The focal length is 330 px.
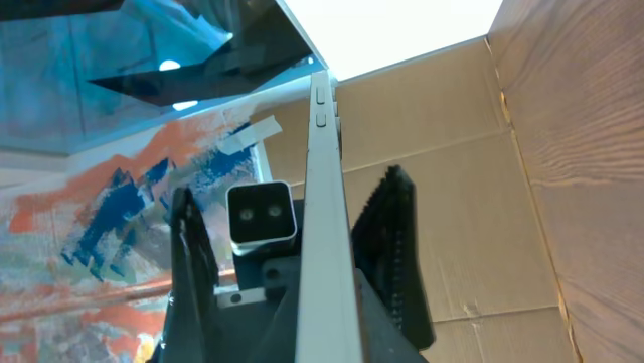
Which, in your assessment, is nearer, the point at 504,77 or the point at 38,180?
the point at 504,77

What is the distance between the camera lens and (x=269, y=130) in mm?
848

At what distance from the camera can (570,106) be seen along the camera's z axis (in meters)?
0.455

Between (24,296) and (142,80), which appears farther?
(24,296)

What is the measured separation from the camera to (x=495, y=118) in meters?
0.705

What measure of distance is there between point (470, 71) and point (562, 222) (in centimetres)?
36.3

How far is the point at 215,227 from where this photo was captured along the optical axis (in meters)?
0.884

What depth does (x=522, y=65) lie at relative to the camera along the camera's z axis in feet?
1.882

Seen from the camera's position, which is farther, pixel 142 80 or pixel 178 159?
pixel 178 159

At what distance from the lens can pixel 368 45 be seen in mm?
687

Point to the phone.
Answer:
(324, 203)

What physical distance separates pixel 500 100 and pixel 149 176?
93.8cm

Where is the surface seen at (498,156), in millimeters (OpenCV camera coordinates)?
(387, -50, 700)

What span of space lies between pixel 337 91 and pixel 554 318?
675 mm

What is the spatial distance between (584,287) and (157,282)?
99.6 cm

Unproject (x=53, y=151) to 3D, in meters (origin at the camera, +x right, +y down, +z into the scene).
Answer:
(-0.866, -0.092, 1.055)

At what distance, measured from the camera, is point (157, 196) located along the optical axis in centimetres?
94.0

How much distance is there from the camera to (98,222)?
1.000m
